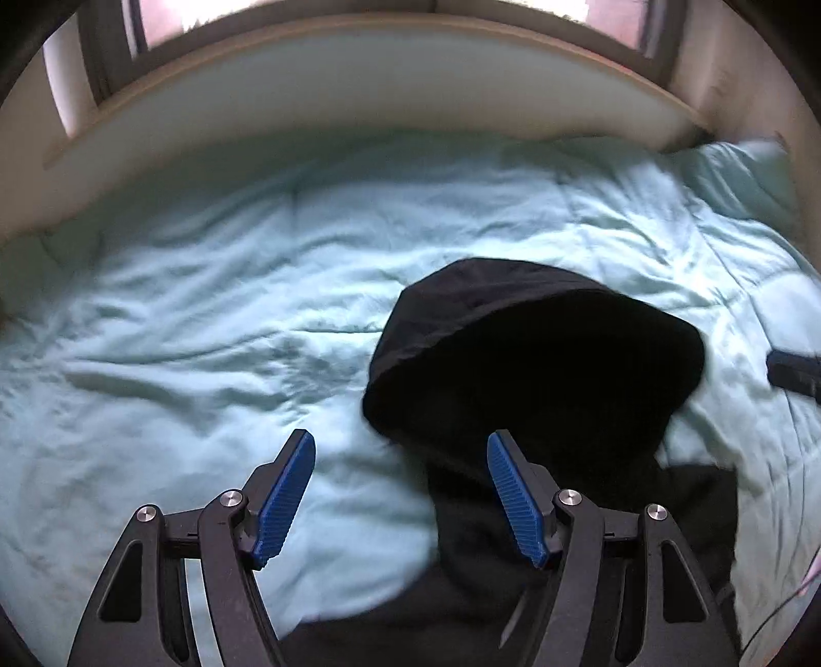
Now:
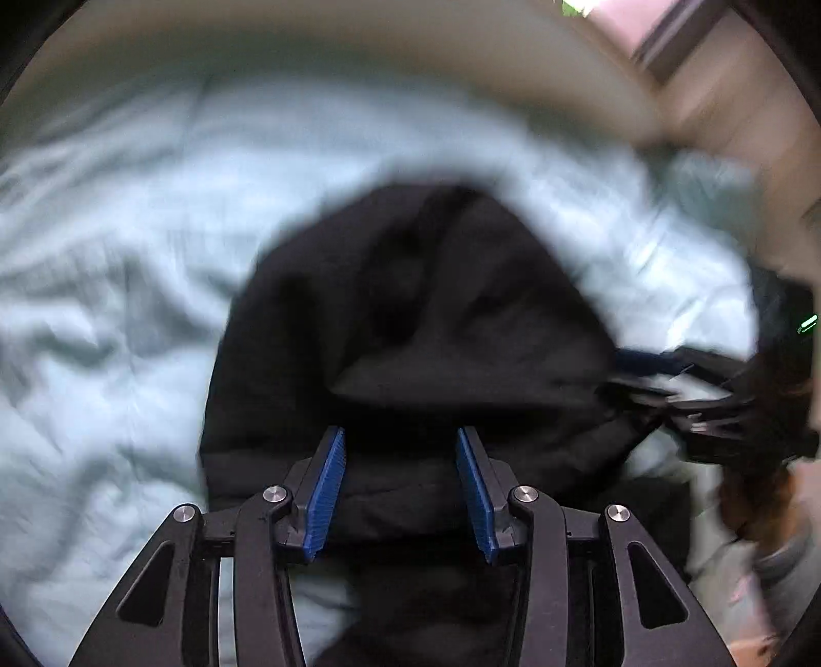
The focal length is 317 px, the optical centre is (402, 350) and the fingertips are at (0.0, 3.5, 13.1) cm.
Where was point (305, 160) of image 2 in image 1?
[390, 258]
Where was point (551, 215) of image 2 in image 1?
[589, 240]
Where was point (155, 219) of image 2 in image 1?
[297, 316]
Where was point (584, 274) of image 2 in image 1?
[626, 286]
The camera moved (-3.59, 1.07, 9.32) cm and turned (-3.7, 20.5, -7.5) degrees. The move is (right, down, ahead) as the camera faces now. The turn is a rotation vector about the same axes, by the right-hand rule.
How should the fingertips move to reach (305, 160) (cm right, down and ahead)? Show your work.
Same point in image 1: (390, 258)
Lens distortion: too large to triangulate
Depth ≈ 18.2 cm
Right of the camera ≈ -6.7 cm
Down from the camera ≈ -13.1 cm
From the fingertips = (right, down, depth) − fingertips = (-6.7, -13.1, 18.2) − (0.0, 3.5, 13.1) = (-6.7, -16.6, 5.1) cm
Between the fingers? no
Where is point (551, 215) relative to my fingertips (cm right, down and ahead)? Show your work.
Same point in image 1: (589, 240)
Lens distortion: too large to triangulate
Depth ≈ 26.4 cm
Right of the camera ≈ 14.5 cm
Down from the camera ≈ -13.3 cm
From the fingertips = (right, down, depth) − fingertips = (14.5, -13.3, 26.4) − (0.0, 3.5, 13.1) = (14.5, -16.8, 13.3) cm
Between the fingers? no
